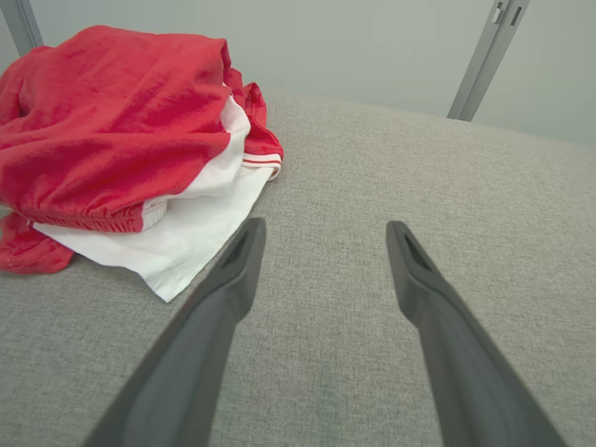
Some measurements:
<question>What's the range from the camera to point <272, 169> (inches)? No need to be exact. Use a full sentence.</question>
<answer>From the lens, point <272, 169> is about 9 in away.</answer>
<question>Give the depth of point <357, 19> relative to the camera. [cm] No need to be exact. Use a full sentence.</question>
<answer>The estimated depth of point <357, 19> from the camera is 54 cm.</answer>
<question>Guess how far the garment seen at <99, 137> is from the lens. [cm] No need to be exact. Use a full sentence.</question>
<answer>Along the camera's viewing axis, the garment seen at <99, 137> is 15 cm out.</answer>
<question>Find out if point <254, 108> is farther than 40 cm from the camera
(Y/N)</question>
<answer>N</answer>
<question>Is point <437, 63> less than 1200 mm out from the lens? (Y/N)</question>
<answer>Y</answer>
